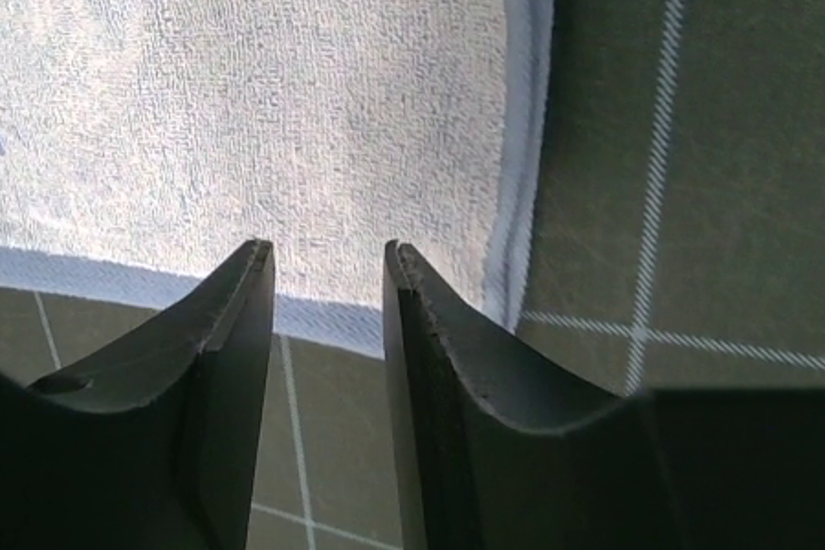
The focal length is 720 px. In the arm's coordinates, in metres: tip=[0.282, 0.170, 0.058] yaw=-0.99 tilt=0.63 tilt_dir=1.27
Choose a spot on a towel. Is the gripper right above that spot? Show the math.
Towel: pixel (158, 0)
Going straight down, the gripper lands at: (397, 185)
Gap right in the picture: about -0.065 m
Gap up in the picture: about 0.044 m
Picture right, in the arm's axes = (cos(yaw), sin(yaw)) = (cos(-0.99), sin(-0.99)) = (0.549, -0.836)
Picture up, in the arm's axes = (-sin(yaw), cos(yaw)) = (0.836, 0.549)
Move = gap right * picture right + gap up * picture up = -0.065 * (0.549, -0.836) + 0.044 * (0.836, 0.549) = (0.001, 0.078) m
New position = tip + move = (0.282, 0.170) + (0.001, 0.078) = (0.283, 0.248) m
Length of the move = sqrt(0.001^2 + 0.078^2) = 0.078 m
Lined up (within 0.02 m)? 0.078 >= 0.02, so no
